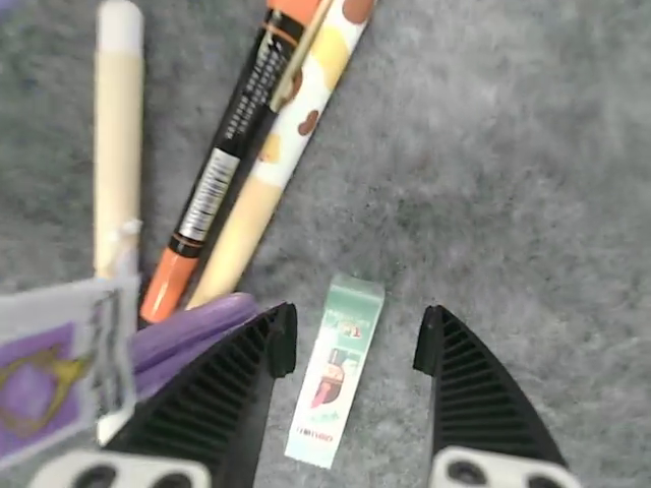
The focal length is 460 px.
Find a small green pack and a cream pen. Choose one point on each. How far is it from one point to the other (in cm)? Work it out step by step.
Small green pack: at (336, 381), depth ≈ 14.8 cm
Cream pen: at (117, 133), depth ≈ 14.5 cm
Difference in the image plane ≈ 10.5 cm
Depth difference = 14.8 − 14.5 = 0.3 cm
Straight-line distance = √(difference in the image plane² + depth difference²) = √(10.5² + 0.3²) = 10.5 cm
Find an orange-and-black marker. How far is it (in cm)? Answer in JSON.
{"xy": [229, 173], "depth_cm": 14.3}
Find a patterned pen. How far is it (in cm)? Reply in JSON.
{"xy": [290, 126], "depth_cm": 13.6}
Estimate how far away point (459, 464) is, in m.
0.074
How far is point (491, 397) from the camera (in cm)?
9.4
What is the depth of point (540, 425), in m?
0.086
